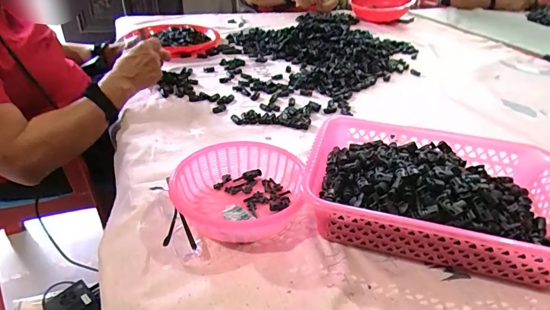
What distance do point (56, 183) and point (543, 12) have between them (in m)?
1.842

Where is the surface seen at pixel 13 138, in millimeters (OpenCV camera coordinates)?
(-392, -25, 543)

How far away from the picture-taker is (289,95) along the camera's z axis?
776 millimetres

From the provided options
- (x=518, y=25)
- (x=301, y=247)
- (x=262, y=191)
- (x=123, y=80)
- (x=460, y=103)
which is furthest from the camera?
(x=518, y=25)

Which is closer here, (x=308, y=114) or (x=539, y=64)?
(x=308, y=114)

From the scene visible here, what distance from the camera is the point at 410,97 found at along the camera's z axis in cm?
82.3

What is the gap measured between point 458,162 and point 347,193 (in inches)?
6.84

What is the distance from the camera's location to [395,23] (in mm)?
1371

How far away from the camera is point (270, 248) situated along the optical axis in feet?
1.377

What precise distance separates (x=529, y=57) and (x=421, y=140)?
31.48 inches

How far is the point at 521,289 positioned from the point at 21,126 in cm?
68.8

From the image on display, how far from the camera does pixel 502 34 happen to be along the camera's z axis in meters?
1.366

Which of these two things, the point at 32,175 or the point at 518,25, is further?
the point at 518,25

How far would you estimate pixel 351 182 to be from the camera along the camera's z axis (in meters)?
0.440

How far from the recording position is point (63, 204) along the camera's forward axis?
2.434ft

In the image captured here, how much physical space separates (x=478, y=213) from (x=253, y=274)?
0.247 m

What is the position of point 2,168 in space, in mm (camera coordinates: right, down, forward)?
(-425, 21, 566)

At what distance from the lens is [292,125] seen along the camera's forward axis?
66.7 centimetres

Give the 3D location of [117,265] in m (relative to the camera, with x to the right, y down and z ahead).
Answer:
(-0.172, 0.120, 0.397)

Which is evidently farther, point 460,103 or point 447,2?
point 447,2

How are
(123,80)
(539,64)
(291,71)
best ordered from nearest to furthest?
(123,80)
(291,71)
(539,64)

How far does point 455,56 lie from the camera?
1.044 m

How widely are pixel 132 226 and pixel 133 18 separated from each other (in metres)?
1.020
